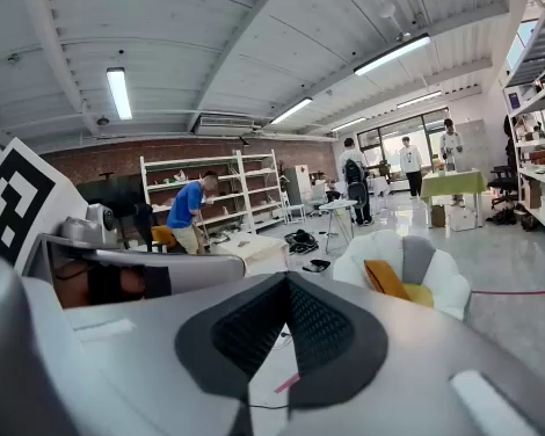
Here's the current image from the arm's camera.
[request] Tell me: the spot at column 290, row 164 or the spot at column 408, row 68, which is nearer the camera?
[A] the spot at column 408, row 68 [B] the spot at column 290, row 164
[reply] [A]
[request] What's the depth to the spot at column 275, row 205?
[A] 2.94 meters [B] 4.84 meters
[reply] [B]
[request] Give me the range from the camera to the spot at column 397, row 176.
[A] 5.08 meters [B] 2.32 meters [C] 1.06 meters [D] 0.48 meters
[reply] [A]
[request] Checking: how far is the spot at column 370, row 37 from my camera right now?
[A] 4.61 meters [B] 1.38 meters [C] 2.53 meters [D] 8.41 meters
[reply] [B]
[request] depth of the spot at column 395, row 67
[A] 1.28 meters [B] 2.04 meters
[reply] [B]
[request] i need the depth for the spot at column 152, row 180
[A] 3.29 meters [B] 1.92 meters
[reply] [A]
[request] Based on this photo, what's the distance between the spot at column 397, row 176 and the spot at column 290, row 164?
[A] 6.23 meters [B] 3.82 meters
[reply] [B]
